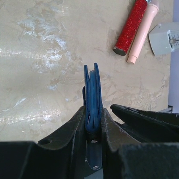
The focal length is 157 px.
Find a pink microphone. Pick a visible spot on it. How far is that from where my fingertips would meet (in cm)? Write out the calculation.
Where the fingertips would meet: pixel (93, 110), depth ≈ 14.8 cm
Pink microphone: pixel (144, 31), depth ≈ 49.4 cm
Ahead = object depth - fingertip depth = 49.4 - 14.8 = 34.6 cm
Right of the fingertips ≈ 14.0 cm
Down from the fingertips ≈ -19.3 cm
Straight-line distance = √(ahead² + right² + down²) = √(34.6² + 14.0² + (-19.3)²) = 42.0 cm
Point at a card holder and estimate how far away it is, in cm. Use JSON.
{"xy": [92, 91], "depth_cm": 13.5}
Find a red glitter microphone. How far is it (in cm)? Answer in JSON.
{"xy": [132, 21], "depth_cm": 45.8}
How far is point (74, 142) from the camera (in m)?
0.073
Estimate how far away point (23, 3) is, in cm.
29.1
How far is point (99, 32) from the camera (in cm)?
42.0
